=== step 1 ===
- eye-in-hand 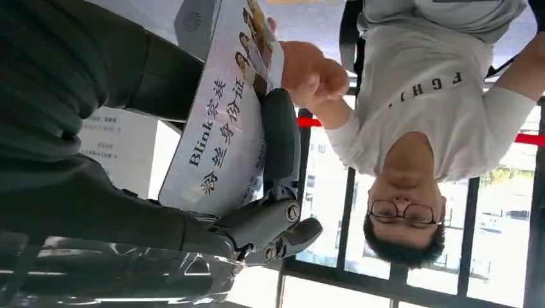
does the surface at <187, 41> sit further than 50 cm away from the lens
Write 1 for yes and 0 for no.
1
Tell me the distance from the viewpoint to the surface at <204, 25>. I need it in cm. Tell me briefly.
111.9 cm from the camera.
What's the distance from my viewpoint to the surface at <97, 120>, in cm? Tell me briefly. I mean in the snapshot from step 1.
It's 252.5 cm away.
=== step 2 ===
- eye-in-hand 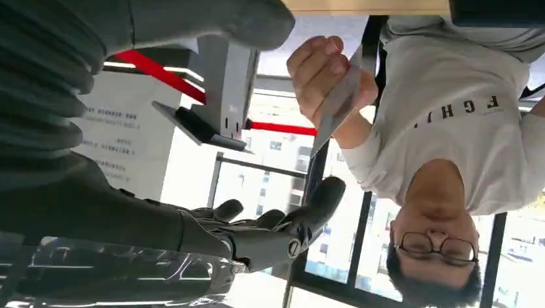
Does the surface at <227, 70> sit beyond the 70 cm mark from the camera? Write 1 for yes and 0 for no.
1
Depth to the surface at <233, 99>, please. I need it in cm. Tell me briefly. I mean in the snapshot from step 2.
117.0 cm or so.
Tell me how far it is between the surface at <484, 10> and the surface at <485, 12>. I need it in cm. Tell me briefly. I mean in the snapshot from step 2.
The distance is about 0.3 cm.
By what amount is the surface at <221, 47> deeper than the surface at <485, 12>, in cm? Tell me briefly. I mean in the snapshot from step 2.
Something like 82.2 cm.
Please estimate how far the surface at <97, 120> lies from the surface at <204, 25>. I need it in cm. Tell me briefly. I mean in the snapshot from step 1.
The distance is about 194.5 cm.
